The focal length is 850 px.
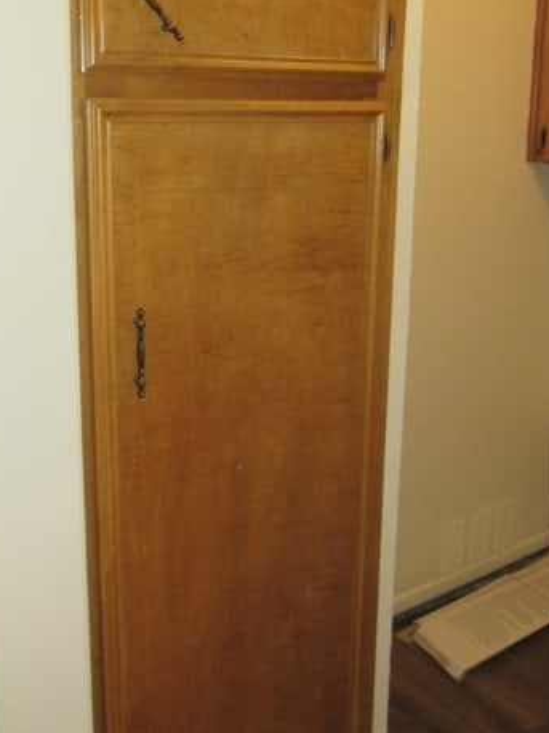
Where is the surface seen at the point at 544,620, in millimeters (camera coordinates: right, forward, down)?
(860, 2788, 803)

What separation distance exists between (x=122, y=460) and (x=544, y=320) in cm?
220

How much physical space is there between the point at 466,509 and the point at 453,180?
1125 millimetres

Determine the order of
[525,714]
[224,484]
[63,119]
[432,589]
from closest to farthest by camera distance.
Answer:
1. [63,119]
2. [224,484]
3. [525,714]
4. [432,589]

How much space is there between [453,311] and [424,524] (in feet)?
2.31

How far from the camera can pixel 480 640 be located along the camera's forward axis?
2.69 metres

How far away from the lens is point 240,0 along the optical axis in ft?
3.35

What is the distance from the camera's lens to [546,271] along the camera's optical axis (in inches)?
114

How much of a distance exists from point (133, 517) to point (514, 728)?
168 centimetres

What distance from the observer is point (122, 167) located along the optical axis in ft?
3.25

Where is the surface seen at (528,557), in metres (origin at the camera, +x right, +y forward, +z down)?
(0.93, 3.18, 0.69)

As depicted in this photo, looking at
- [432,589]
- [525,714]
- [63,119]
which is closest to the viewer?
[63,119]

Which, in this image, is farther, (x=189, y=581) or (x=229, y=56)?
(x=189, y=581)

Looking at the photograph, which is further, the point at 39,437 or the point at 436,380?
the point at 436,380

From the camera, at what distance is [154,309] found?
3.52 ft

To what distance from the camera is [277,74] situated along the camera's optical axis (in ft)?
3.56

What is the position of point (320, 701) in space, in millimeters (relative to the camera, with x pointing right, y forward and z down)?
(76, 1441, 547)

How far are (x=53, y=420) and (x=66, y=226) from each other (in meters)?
0.23

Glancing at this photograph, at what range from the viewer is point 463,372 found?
2.79 metres

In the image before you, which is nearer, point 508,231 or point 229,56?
point 229,56

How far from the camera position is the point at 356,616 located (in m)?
1.45

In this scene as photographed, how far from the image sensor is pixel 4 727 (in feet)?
3.56

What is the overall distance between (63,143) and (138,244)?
0.52 ft
